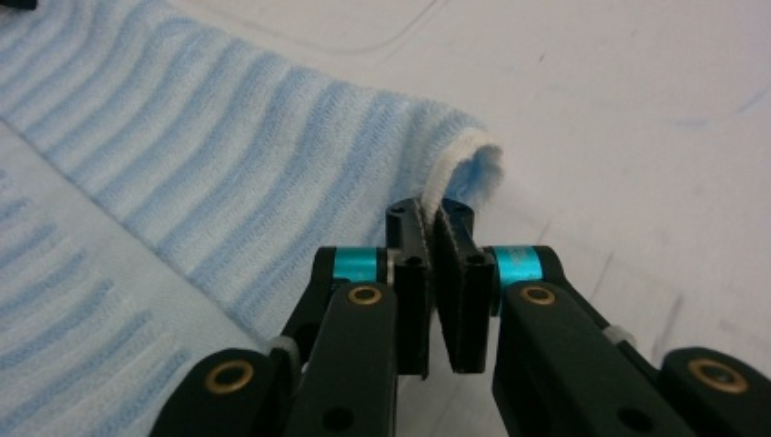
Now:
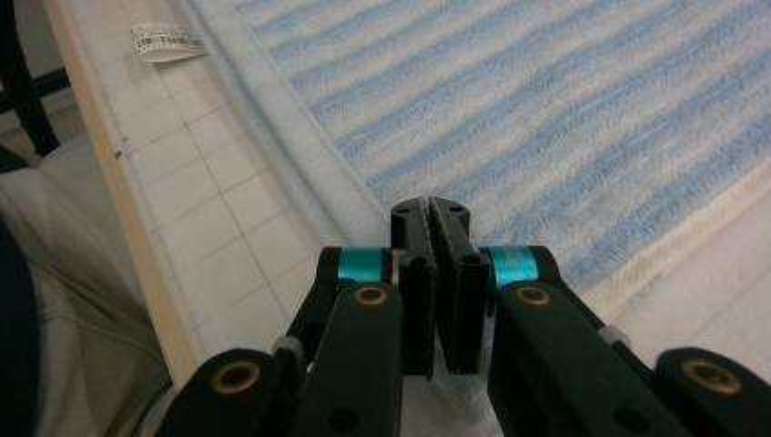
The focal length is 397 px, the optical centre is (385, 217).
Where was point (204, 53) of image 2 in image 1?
out of view
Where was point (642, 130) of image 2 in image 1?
hidden
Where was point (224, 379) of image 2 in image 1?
on the gripper
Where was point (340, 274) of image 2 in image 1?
on the gripper
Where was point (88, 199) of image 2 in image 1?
out of view
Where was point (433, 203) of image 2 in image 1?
on the gripper
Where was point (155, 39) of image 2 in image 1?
out of view
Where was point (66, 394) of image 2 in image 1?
out of view
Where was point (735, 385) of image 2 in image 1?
on the gripper
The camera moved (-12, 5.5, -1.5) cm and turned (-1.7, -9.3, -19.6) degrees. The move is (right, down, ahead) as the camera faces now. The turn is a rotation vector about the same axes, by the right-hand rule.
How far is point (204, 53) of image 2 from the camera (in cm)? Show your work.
Match in image 1: out of view, so can't triangulate
Depth by eye ≈ 17.3 cm
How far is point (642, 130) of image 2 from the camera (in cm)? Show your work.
Match in image 1: hidden, so can't triangulate
Depth by eye ≈ 13.5 cm
